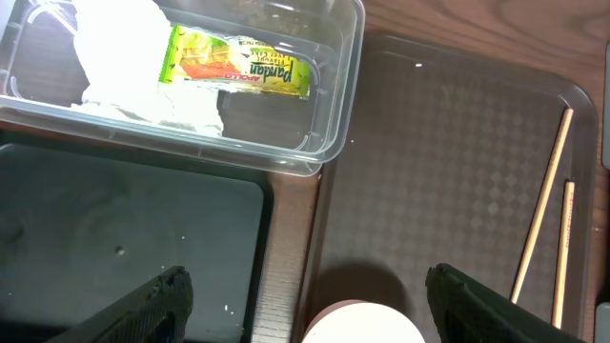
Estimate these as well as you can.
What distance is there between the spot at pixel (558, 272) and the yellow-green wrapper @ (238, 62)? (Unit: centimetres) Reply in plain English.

The spot at pixel (558, 272) and the yellow-green wrapper @ (238, 62) are 40.5 cm apart.

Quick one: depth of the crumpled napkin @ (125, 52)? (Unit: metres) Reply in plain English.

The crumpled napkin @ (125, 52) sits 0.271 m from the camera.

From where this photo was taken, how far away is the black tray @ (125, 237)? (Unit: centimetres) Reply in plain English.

Measured from the camera, the black tray @ (125, 237) is 29.1 cm away.

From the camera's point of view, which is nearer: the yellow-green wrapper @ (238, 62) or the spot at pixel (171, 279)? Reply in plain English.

Measured from the camera, the closer of the yellow-green wrapper @ (238, 62) and the spot at pixel (171, 279) is the spot at pixel (171, 279).

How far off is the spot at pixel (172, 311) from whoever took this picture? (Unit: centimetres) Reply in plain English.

The spot at pixel (172, 311) is at a depth of 8.7 cm.

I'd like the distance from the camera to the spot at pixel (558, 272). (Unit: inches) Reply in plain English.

Along the camera's viewing axis, the spot at pixel (558, 272) is 13.2 in out.

